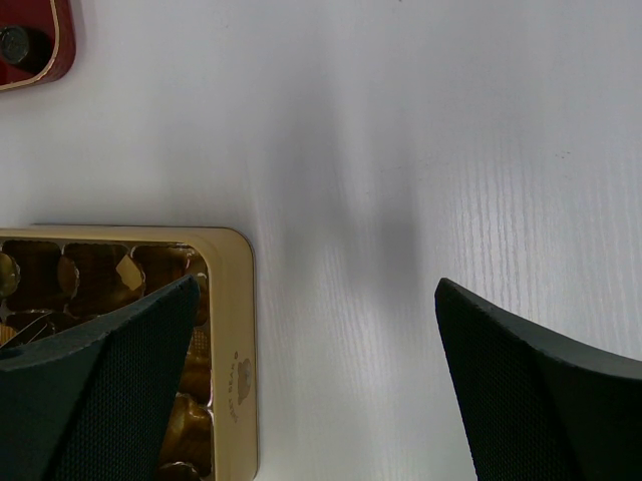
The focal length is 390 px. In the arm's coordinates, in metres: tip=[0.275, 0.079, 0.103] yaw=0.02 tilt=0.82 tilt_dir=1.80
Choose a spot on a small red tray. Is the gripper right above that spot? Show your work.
Small red tray: pixel (45, 15)
Spot straight below the gripper: (349, 259)
Offset right in the image ~ -0.198 m
Offset up in the image ~ 0.155 m
Image right, in the arm's axes = (cos(yaw), sin(yaw)) = (cos(0.02), sin(0.02)) = (1.000, 0.020)
Image up, in the arm's axes = (-sin(yaw), cos(yaw)) = (-0.020, 1.000)
Move = offset right * image right + offset up * image up = -0.198 * (1.000, 0.020) + 0.155 * (-0.020, 1.000) = (-0.201, 0.151) m
Target = tip + move = (0.275, 0.079) + (-0.201, 0.151) = (0.074, 0.230) m
Distance to move = sqrt((-0.201)**2 + 0.151**2) = 0.251 m
Lined up (within 0.02 m)? 0.251 >= 0.02, so no
